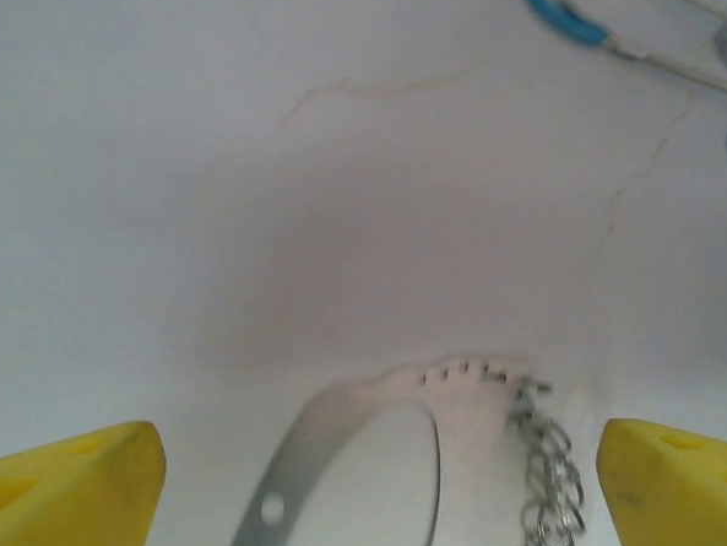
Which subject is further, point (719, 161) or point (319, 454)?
point (719, 161)

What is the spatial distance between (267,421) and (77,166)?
4.85 inches

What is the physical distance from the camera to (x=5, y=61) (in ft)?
0.625

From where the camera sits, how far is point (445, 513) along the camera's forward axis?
19.0cm

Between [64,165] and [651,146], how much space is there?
0.914ft

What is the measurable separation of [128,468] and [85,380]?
10.5 centimetres

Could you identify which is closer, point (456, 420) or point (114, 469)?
point (114, 469)

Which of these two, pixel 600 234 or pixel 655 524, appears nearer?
pixel 655 524

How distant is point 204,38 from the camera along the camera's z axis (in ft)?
0.690

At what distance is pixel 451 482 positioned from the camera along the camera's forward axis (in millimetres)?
193

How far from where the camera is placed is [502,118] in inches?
9.25

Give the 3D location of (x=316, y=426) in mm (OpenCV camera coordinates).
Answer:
(-18, 59, 186)

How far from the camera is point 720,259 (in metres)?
0.246

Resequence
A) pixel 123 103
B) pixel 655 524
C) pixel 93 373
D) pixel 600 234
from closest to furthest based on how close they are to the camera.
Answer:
1. pixel 655 524
2. pixel 93 373
3. pixel 123 103
4. pixel 600 234

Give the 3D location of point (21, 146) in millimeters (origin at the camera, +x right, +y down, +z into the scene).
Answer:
(-131, -49, 185)

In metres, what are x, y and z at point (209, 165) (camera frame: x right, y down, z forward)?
(-0.064, -0.045, 0.199)

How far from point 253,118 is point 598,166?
171mm

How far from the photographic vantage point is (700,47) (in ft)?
0.900

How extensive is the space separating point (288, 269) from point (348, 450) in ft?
0.246

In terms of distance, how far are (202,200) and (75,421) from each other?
9.2cm

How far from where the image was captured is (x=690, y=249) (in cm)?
24.3

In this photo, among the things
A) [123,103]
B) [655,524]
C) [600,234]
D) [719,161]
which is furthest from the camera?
[719,161]

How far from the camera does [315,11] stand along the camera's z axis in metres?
0.225
